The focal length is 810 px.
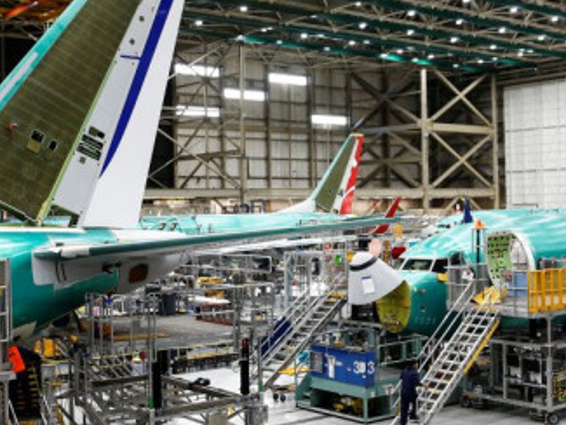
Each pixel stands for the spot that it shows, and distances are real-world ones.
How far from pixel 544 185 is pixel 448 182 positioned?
35.5ft

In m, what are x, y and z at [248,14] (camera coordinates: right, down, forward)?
(-2.12, -12.37, 50.93)

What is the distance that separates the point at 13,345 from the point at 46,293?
44.8 inches

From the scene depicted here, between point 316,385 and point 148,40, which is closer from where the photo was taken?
point 148,40

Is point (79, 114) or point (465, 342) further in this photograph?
point (465, 342)

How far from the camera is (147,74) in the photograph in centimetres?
1678

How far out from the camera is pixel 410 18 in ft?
175

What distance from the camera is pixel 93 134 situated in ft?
53.8

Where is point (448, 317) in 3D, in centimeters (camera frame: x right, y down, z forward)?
(494, 314, 2366)

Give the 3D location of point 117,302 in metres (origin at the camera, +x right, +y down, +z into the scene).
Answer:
(-4.87, 2.66, 24.14)

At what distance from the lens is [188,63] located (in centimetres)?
6210

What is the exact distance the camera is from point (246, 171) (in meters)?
61.9

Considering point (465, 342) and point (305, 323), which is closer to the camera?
point (465, 342)

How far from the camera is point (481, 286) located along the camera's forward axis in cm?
2350

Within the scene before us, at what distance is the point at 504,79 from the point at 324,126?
17062 millimetres

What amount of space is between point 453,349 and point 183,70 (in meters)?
41.9

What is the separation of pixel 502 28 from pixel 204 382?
1562 inches

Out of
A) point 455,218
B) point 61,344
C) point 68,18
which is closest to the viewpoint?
point 68,18

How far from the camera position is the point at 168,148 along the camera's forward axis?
202 feet

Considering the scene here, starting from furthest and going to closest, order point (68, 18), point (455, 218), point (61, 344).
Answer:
point (455, 218) → point (61, 344) → point (68, 18)

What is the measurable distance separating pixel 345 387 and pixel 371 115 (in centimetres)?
5551

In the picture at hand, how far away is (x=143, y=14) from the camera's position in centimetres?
1652

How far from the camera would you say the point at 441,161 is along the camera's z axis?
77037mm
